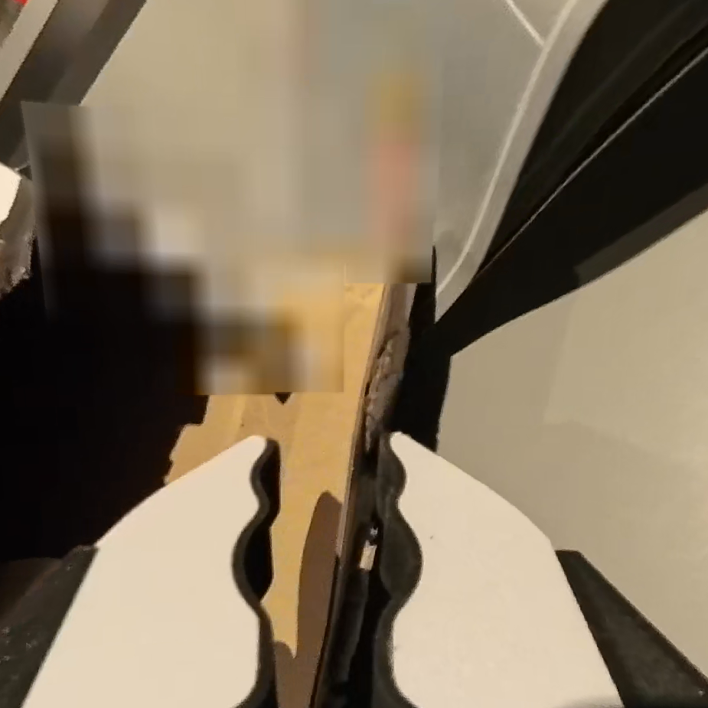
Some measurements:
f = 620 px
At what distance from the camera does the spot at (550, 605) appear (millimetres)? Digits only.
79
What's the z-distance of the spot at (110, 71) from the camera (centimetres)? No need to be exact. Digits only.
39
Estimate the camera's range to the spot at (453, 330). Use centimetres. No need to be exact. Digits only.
18
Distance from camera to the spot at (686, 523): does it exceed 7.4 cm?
yes
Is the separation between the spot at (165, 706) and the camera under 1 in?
no
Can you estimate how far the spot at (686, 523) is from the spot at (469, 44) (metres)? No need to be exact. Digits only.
0.11
